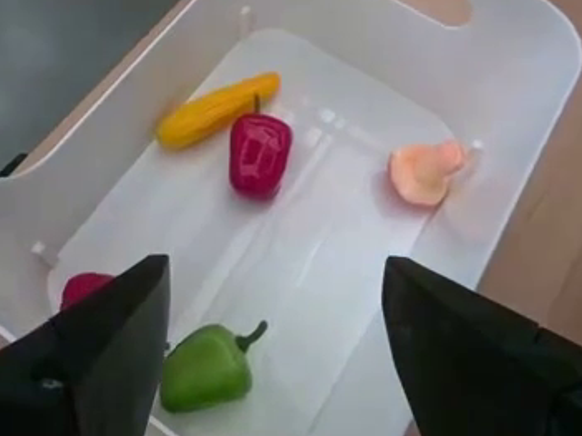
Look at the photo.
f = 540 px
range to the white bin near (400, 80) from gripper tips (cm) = 18
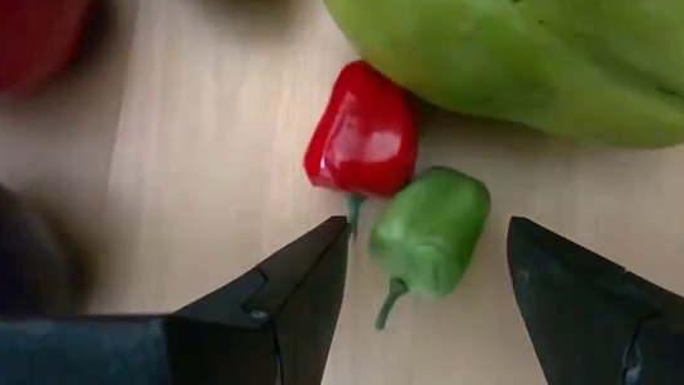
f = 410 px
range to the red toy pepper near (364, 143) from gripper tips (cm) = 3
